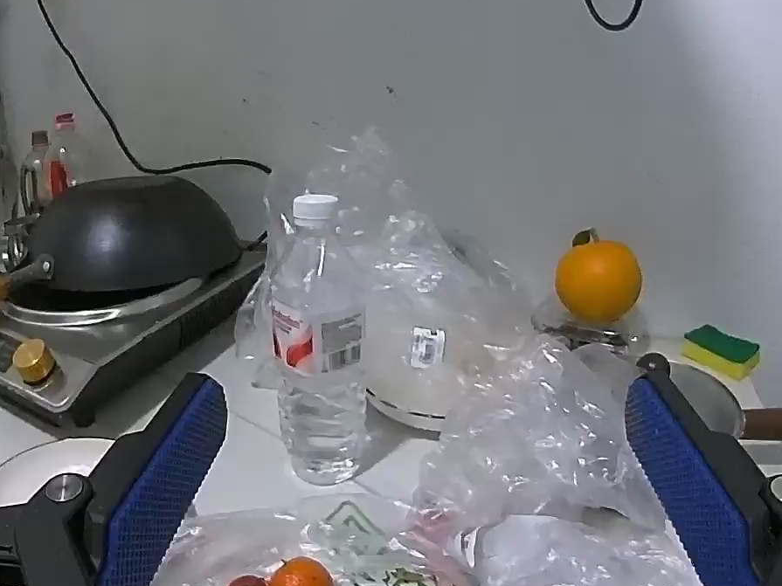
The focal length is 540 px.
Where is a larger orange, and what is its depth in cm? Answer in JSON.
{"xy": [599, 273], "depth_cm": 53.7}
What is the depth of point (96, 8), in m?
0.791
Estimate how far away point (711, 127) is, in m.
0.569
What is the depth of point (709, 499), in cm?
7.2
